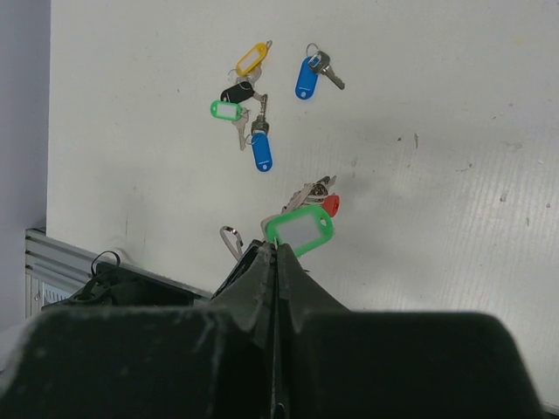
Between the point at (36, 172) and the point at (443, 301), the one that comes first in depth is the point at (443, 301).
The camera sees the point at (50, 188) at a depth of 612 millimetres.
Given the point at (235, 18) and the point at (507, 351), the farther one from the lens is the point at (235, 18).
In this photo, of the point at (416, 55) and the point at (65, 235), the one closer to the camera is the point at (416, 55).
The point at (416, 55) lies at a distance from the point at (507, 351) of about 373 millimetres.
